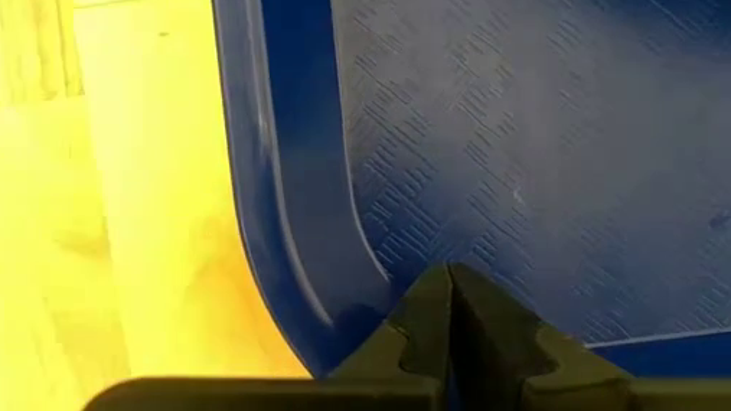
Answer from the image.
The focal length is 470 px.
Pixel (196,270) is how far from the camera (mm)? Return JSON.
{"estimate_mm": 121}
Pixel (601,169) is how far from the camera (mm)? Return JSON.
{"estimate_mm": 113}
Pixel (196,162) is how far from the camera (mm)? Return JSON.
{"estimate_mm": 119}
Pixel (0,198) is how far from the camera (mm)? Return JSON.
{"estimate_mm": 125}
